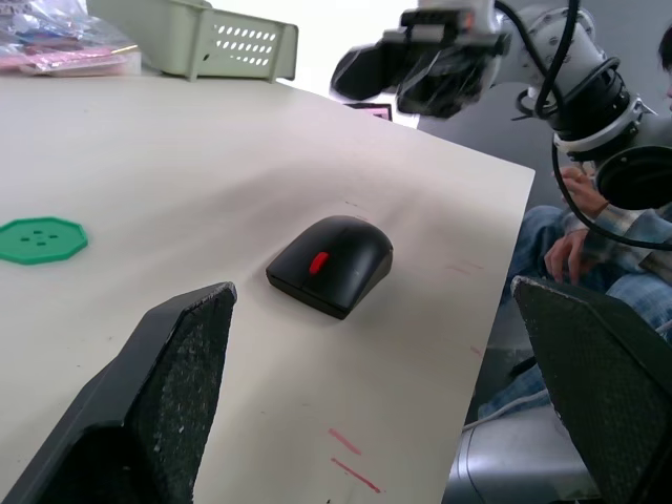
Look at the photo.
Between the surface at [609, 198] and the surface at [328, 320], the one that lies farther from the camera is the surface at [609, 198].
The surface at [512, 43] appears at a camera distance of 11.8 inches.
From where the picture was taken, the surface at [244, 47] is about 29.1 inches away.
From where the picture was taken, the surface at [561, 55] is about 11.6 inches away.
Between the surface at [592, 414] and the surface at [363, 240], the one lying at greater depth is the surface at [363, 240].
